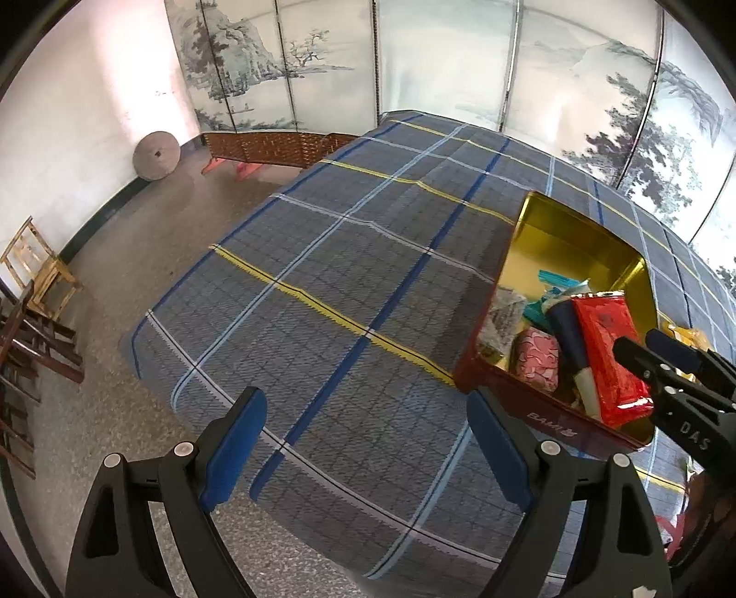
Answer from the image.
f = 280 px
the depth at the red packet seen at (607, 354) (cm)?
=> approx. 14.7 cm
the depth at the plaid-covered bench seen at (350, 276) (cm)?
=> approx. 25.7 cm
the depth at the dark blue tube seen at (571, 336) (cm)?
=> approx. 17.7 cm
the depth at the pink patterned packet seen at (538, 361) (cm)?
=> approx. 17.5 cm
